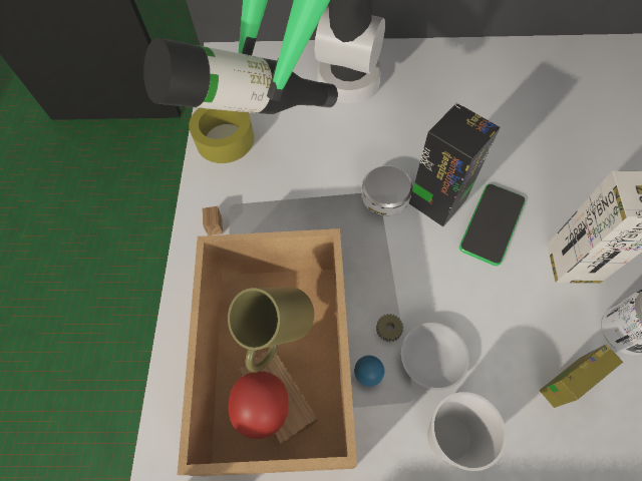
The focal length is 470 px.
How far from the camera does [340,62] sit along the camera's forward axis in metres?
0.85

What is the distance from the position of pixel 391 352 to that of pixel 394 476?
0.17 m

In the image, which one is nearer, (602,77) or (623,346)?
(623,346)

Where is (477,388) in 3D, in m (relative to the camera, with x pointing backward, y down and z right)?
(-0.671, 0.211, 0.224)

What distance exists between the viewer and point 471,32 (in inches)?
38.90

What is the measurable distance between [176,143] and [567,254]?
1454mm

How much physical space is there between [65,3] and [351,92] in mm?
1037

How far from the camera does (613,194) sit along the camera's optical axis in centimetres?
58.6

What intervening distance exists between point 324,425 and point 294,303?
193 mm

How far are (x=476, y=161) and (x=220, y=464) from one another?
1.679 feet

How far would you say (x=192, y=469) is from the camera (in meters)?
0.52

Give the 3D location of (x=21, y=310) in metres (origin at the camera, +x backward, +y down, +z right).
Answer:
(-1.481, 0.219, -0.942)

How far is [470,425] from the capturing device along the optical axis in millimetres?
630

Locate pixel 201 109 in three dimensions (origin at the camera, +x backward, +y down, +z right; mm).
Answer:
(-862, -240, -219)

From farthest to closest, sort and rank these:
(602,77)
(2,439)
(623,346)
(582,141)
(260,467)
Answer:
(2,439) > (602,77) > (582,141) > (623,346) > (260,467)

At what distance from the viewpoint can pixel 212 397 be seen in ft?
2.15

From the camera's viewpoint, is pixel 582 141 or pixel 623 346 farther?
pixel 582 141

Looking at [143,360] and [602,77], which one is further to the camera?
[143,360]

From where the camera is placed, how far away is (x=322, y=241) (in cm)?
66.8

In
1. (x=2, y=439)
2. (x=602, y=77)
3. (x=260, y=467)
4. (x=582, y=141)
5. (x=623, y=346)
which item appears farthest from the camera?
(x=2, y=439)

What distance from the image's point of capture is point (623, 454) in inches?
24.69

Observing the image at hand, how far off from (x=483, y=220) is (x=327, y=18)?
441mm

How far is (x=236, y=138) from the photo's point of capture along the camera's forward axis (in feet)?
2.72
